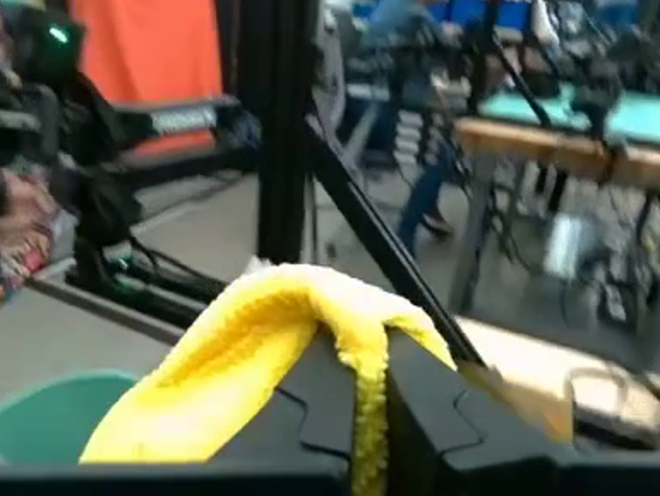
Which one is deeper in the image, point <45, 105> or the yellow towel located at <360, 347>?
point <45, 105>
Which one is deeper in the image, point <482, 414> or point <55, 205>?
point <55, 205>
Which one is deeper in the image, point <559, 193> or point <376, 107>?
point <559, 193>
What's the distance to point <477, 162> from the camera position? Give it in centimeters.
approximately 206 centimeters
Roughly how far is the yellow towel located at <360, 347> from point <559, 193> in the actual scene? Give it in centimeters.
approximately 324 centimeters
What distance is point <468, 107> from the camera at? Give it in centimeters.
approximately 208 centimeters
